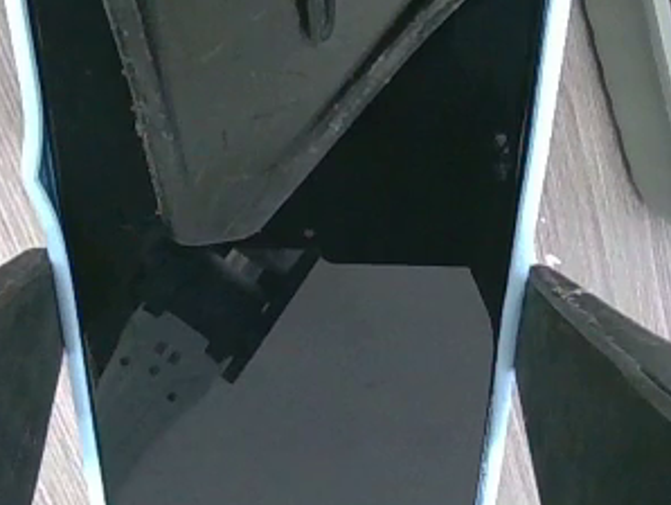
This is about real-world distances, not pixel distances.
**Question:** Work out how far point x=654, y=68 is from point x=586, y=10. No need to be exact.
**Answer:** 5 cm

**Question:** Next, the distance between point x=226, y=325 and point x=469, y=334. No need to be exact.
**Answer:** 4 cm

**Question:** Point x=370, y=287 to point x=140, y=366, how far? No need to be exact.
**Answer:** 4 cm

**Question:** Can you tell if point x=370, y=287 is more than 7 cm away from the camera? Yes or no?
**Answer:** yes

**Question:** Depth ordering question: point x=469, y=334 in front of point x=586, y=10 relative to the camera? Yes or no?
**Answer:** yes

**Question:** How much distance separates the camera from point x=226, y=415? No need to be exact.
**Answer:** 15 cm

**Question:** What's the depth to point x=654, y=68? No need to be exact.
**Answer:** 38 cm

